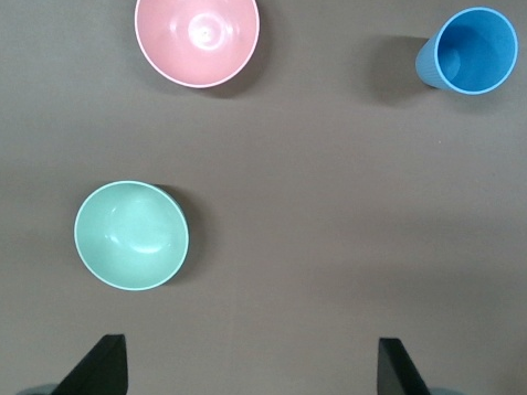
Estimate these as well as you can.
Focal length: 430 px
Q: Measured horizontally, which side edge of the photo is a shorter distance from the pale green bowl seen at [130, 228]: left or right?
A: left
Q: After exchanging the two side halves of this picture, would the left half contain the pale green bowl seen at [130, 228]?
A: no
